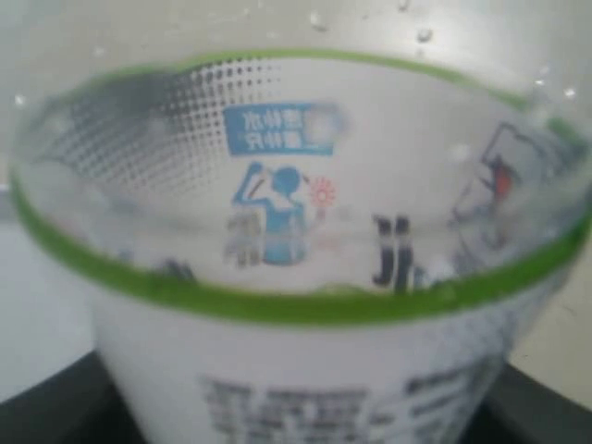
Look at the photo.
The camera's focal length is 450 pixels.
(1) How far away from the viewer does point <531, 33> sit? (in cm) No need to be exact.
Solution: 36
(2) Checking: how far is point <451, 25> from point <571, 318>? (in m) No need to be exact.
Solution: 0.27
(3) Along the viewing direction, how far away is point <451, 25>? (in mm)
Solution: 376
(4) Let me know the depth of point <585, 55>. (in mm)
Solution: 335
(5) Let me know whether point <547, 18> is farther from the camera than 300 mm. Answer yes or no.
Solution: Yes.
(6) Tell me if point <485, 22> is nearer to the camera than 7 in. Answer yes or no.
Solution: No.
